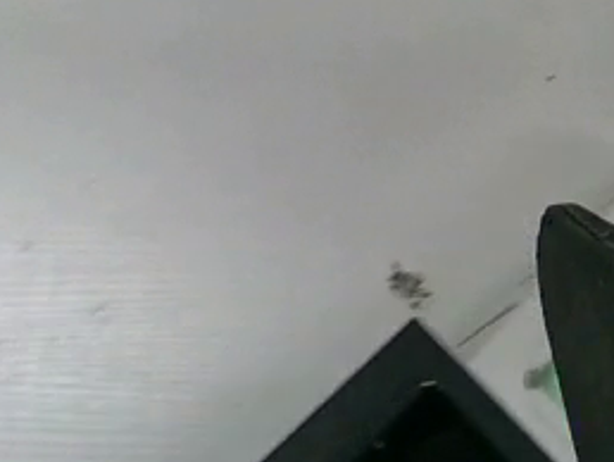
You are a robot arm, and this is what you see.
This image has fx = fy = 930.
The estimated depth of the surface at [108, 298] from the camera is 403 millimeters.
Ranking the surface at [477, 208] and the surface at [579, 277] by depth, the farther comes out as the surface at [477, 208].
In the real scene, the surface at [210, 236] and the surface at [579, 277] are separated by 297 millimeters, point to point.
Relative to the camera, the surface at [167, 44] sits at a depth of 445 millimeters.
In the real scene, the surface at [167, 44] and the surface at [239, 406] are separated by 174 millimeters, point to point.
